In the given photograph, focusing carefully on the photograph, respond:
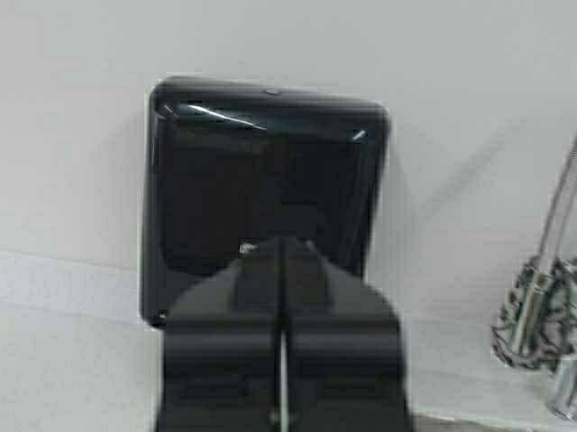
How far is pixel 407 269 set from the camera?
90.6 centimetres

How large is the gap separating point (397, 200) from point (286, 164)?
0.773 ft

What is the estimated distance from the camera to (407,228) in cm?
88.6

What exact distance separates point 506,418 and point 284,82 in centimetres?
57.6

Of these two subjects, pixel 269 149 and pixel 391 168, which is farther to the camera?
pixel 391 168

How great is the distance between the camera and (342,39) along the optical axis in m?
0.813

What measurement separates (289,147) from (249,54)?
0.202 metres

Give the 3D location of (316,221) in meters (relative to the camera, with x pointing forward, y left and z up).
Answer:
(0.722, -0.030, 0.014)

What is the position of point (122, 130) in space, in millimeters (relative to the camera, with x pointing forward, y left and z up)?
(870, 248, 151)

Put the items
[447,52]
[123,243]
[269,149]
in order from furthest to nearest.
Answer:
[123,243]
[447,52]
[269,149]

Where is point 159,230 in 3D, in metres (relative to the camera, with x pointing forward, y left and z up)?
(0.739, 0.164, 0.003)

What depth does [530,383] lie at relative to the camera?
93.4cm

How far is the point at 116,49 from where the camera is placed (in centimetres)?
83.7

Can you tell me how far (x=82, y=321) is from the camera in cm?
94.7

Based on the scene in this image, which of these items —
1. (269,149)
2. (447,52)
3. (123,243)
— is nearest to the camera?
(269,149)

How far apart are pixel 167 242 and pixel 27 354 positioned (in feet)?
0.968

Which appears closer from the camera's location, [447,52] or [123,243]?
[447,52]

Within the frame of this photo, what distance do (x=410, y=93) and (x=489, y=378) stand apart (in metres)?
0.462

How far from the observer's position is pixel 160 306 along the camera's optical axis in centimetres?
76.9

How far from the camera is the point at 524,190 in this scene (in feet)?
2.815

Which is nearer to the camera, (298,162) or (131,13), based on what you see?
(298,162)

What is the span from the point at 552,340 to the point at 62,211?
0.710 meters

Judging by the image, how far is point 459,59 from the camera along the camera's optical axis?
81.0 centimetres
